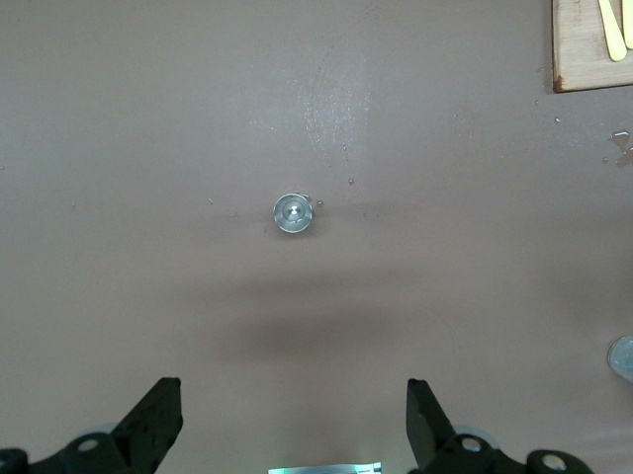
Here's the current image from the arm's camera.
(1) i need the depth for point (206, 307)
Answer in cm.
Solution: 60.8 cm.
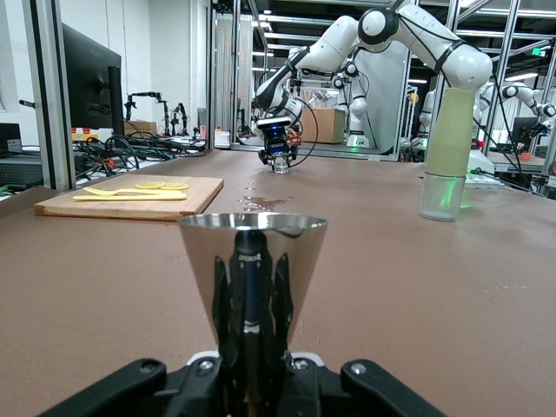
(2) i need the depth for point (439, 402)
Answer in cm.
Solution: 19.9 cm.
